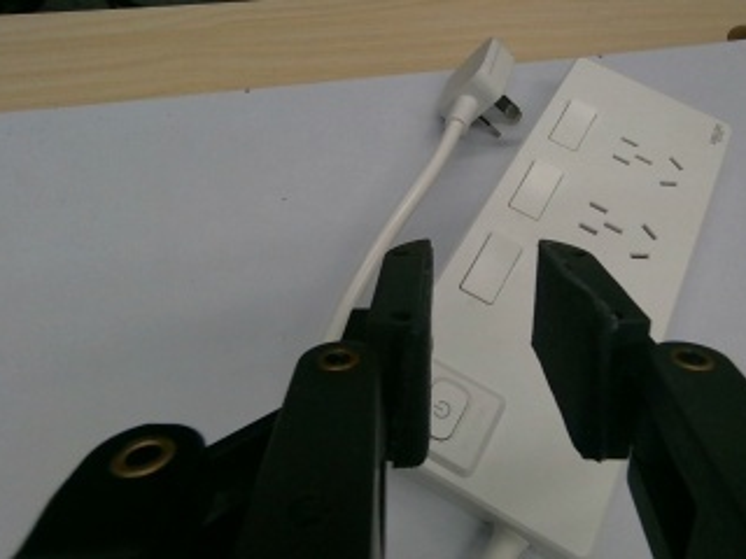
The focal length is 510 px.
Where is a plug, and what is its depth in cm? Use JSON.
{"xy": [472, 96], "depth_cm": 23.6}
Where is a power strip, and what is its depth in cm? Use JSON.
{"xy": [604, 185], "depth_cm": 22.1}
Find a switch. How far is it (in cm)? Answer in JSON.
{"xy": [542, 180], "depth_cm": 21.8}
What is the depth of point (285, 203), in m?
0.227
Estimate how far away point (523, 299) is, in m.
0.191
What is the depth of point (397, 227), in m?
0.198
